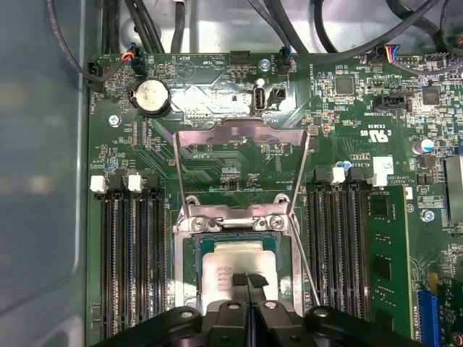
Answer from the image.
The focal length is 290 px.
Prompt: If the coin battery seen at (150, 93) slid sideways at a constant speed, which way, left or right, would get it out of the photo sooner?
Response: left

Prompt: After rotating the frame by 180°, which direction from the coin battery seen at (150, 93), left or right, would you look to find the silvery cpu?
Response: left

